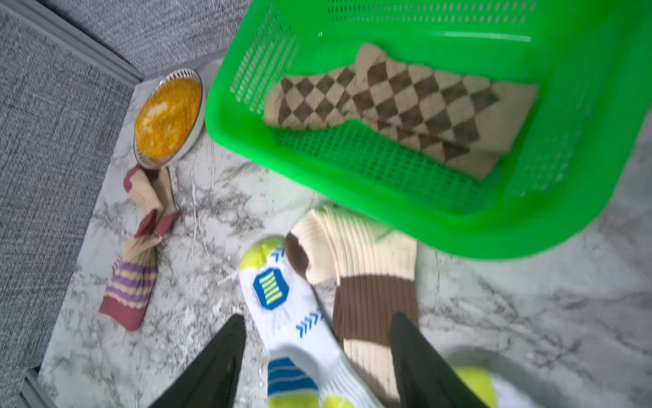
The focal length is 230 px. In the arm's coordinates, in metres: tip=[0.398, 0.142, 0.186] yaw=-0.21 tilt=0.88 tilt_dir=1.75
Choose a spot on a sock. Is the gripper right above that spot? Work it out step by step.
Sock: at (349, 248)
Going straight down, the gripper lands at: (385, 300)
Gap right in the picture ≈ -0.037 m
Gap up in the picture ≈ 0.052 m
Picture right, in the arm's axes = (cos(yaw), sin(yaw)) = (cos(-0.21), sin(-0.21)) = (0.978, -0.208)
Picture up, in the arm's axes = (-sin(yaw), cos(yaw)) = (0.208, 0.978)
Move = gap right × picture right + gap up × picture up = -0.037 × (0.978, -0.208) + 0.052 × (0.208, 0.978) = (-0.025, 0.059) m
Goal = tip + move = (0.398, 0.142) + (-0.025, 0.059) = (0.373, 0.201) m
Length of the move = √((-0.025)² + 0.059²) = 0.064 m
Lined up (within 0.02 m)? 0.064 ≥ 0.02, so no
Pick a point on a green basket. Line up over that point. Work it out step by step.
Green basket: at (569, 46)
Going straight down, the gripper lands at: (385, 300)
Gap right in the picture ≈ 0.181 m
Gap up in the picture ≈ 0.199 m
Picture right, in the arm's axes = (cos(yaw), sin(yaw)) = (cos(-0.21), sin(-0.21)) = (0.978, -0.208)
Picture up, in the arm's axes = (-sin(yaw), cos(yaw)) = (0.208, 0.978)
Move = gap right × picture right + gap up × picture up = 0.181 × (0.978, -0.208) + 0.199 × (0.208, 0.978) = (0.218, 0.157) m
Goal = tip + move = (0.398, 0.142) + (0.218, 0.157) = (0.616, 0.299) m
Length of the move = √(0.218² + 0.157²) = 0.269 m
Lined up to begin with (within 0.02 m)? 0.269 ≥ 0.02, so no
